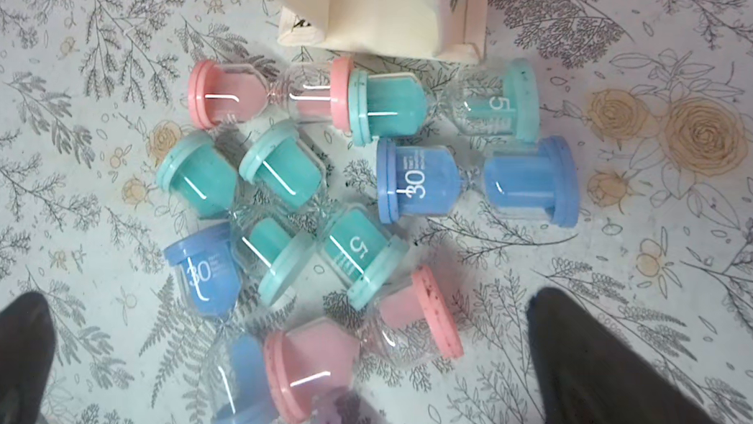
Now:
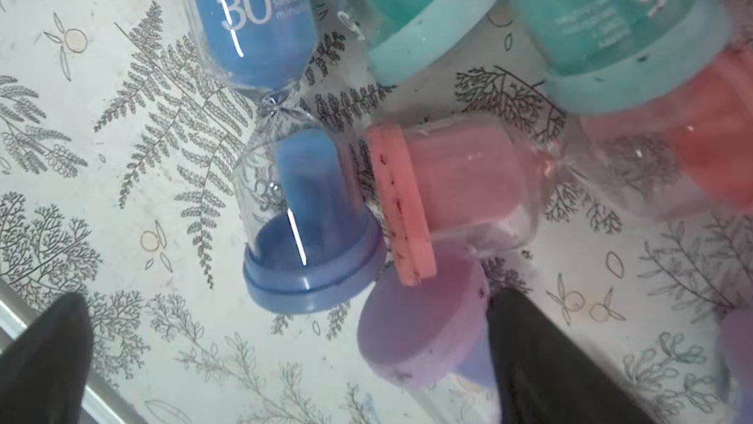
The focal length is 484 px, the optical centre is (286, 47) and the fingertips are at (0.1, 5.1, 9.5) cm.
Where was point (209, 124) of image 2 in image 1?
[199, 344]
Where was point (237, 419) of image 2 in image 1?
out of view
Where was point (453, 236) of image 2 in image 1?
[301, 386]
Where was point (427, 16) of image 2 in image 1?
[275, 266]
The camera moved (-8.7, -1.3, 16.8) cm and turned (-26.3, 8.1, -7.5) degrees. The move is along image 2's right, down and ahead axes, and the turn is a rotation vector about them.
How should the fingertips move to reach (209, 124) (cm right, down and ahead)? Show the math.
Same point in image 1: (199, 344)
Lens distortion: small
Corrected for the turn = (199, 344) rotated by (26.3, -8.1, 7.5) degrees = (122, 81)
Disparity in x = 122 − 209 = -87 px
Pixels from centre = 122 − 286 = -164 px
Depth = (focal length × move right − pixels from centre × move ahead) / disparity = (484 × (-8.7) − (-164) × 16.8) / (-87) = (-4210.8 − (-2755.2)) / (-87) = -1455.6 / (-87) = 16.7 cm
Right of the camera ≈ -2.6 cm
Down from the camera ≈ 2.5 cm
From the fingertips = (right, down, depth) − fingertips = (-2.6, 2.5, 16.7) − (0.1, 5.1, 9.5) = (-2.7, -2.6, 7.2) cm
If I closed now, would that point be between the fingertips? no
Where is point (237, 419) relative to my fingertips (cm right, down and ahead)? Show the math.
Same point in image 1: out of view, so can't triangulate
Depth ≈ 18.8 cm
Right of the camera ≈ -1.9 cm
Down from the camera ≈ 13.5 cm
From the fingertips = (right, down, depth) − fingertips = (-1.9, 13.5, 18.8) − (0.1, 5.1, 9.5) = (-2.0, 8.4, 9.3) cm
If I closed now, would that point be between the fingertips? no
